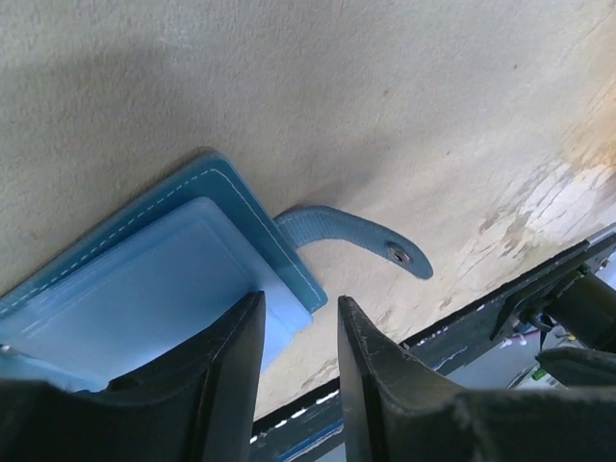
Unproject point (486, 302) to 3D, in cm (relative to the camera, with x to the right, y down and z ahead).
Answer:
(15.7, 6.3, 35.7)

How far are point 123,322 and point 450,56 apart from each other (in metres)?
0.136

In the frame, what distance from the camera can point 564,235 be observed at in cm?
36.7

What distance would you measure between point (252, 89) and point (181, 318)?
0.240ft

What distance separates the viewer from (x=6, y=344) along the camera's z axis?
0.112 metres

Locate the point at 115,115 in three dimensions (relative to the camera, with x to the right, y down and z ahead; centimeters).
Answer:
(-4.3, -2.6, 9.5)

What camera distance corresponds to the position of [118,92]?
0.302 ft

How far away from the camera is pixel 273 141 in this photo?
0.123m

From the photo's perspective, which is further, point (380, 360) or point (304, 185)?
point (304, 185)

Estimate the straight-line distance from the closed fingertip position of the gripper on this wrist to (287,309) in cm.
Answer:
1.1

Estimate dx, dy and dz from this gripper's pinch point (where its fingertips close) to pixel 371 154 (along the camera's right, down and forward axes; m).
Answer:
(0.026, -0.053, 0.002)

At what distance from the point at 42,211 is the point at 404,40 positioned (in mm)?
110

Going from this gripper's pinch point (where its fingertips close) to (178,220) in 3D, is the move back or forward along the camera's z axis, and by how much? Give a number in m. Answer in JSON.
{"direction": "back", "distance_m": 0.038}

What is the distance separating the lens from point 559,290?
1.353ft

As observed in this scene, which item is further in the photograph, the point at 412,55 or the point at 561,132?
the point at 561,132

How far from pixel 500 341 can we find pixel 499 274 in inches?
6.76

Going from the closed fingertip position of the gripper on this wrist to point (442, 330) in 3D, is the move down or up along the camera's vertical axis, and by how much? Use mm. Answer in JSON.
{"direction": "down", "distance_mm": 56}

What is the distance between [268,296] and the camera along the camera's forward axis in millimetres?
147

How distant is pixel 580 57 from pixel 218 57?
0.175 meters

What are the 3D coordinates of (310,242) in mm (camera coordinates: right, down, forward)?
(1, 4, 157)

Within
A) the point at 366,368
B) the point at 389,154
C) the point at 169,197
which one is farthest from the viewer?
the point at 389,154

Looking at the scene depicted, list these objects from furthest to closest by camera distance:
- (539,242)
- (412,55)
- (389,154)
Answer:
(539,242), (389,154), (412,55)

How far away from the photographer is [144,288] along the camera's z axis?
4.65 inches

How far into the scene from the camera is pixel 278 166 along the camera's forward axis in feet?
0.427

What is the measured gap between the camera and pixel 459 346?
15.24 inches

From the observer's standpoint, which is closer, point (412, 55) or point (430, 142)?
point (412, 55)

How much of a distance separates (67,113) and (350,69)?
0.075 metres
